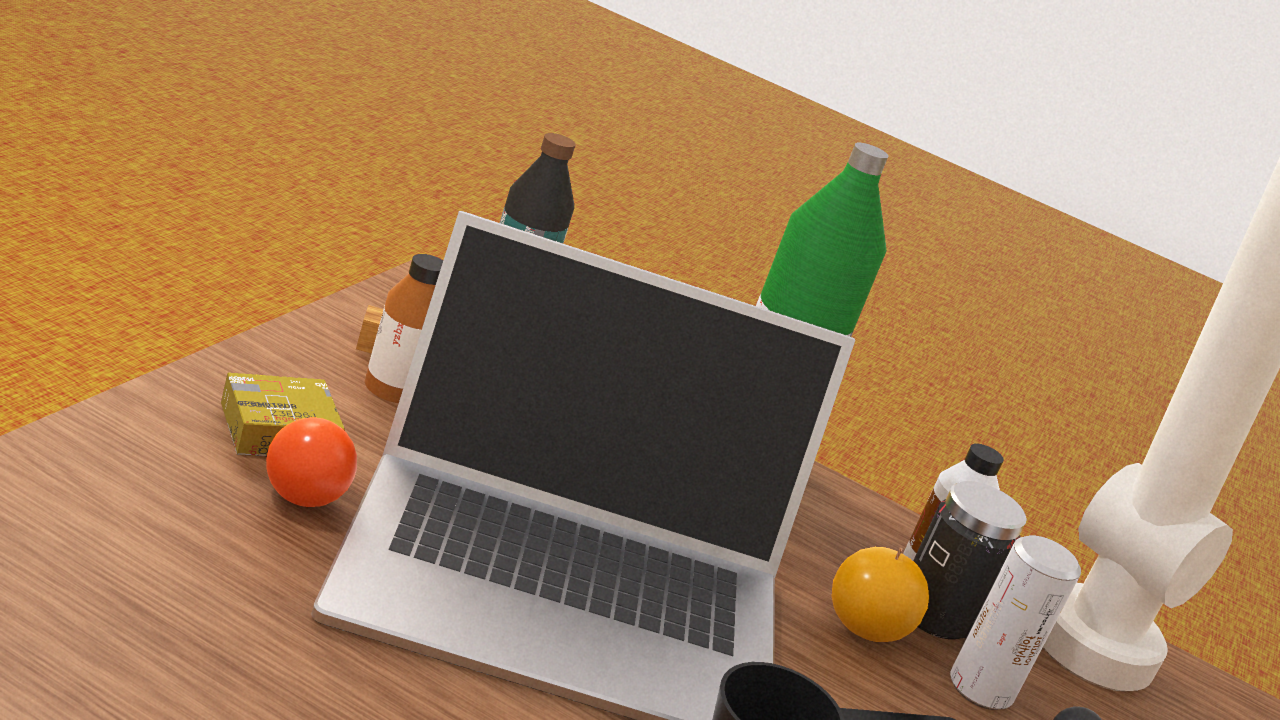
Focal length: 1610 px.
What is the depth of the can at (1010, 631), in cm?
125.2
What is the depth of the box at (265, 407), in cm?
132.4
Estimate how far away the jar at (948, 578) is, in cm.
130.4
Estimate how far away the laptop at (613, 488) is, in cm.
128.5
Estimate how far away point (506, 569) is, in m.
1.187
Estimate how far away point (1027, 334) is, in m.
4.511
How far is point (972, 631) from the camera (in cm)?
124.3
